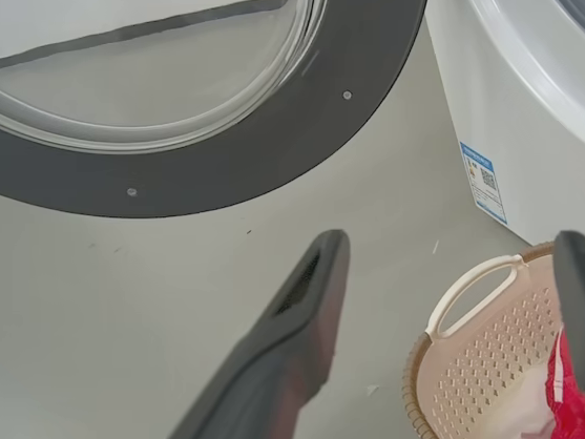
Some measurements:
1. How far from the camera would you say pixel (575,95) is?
38.0 cm
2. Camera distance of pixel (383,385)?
56.3 cm
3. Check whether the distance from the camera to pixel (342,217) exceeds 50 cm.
Yes
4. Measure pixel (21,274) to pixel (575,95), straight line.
94.2 cm
